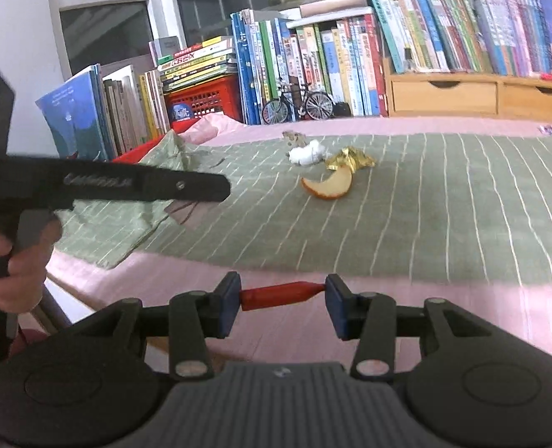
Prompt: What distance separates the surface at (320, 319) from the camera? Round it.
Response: about 20cm

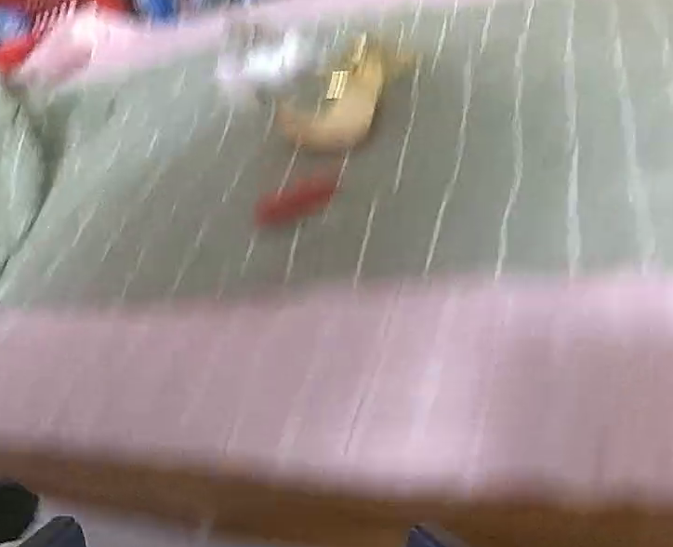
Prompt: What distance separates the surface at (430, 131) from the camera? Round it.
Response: about 36cm

